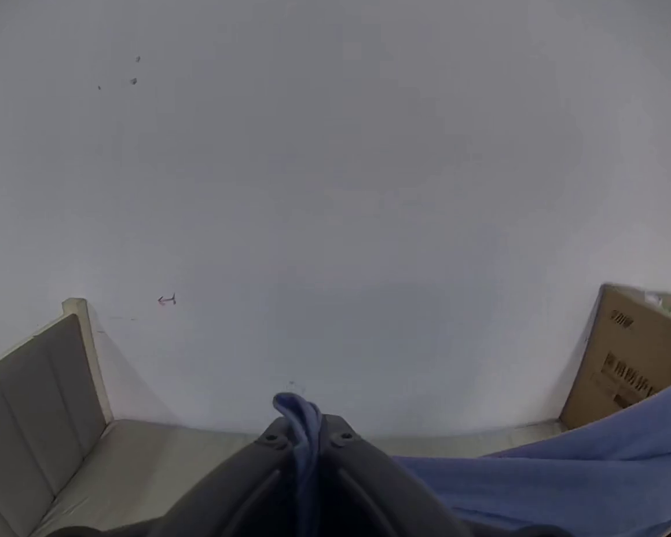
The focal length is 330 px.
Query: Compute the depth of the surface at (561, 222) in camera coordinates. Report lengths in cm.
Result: 76.4 cm
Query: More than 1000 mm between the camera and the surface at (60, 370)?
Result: nope
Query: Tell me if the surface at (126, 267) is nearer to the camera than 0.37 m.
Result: nope
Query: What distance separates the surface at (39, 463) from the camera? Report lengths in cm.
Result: 43.0 cm
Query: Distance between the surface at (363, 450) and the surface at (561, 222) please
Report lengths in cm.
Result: 93.1 cm
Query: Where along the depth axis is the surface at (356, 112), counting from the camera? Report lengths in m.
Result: 0.672 m
